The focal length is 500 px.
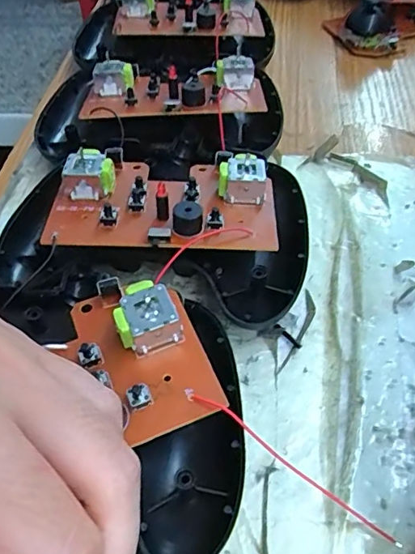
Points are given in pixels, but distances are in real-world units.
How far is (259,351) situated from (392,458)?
59mm

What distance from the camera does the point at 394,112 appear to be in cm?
29.1

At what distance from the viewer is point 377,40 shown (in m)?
0.331

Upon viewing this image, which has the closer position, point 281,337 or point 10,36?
point 281,337

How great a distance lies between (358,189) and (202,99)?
3.52 inches

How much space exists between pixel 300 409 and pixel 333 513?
3.5cm

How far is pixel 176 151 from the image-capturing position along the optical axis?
0.248 m

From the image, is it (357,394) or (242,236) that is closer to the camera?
(357,394)

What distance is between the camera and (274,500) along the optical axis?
0.508 feet

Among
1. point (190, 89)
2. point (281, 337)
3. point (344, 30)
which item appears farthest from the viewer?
point (344, 30)

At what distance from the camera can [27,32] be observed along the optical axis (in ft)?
6.363

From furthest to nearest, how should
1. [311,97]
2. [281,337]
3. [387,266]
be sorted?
[311,97] > [387,266] > [281,337]

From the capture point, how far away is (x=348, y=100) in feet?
0.989

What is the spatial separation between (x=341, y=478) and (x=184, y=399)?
0.185 ft

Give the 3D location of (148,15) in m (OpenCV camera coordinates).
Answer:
(-0.037, -0.163, 0.322)

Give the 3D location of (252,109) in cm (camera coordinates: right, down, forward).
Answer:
(2.3, -8.3, 25.2)

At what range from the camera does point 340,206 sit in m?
0.237

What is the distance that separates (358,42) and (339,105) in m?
0.068

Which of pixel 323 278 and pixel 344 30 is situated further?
pixel 344 30

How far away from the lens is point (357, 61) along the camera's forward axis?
0.334 meters

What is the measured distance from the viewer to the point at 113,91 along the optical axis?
0.872ft

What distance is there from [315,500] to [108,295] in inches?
3.75

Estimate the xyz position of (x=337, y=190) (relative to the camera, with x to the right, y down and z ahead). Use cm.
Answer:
(6.3, -4.2, 24.4)
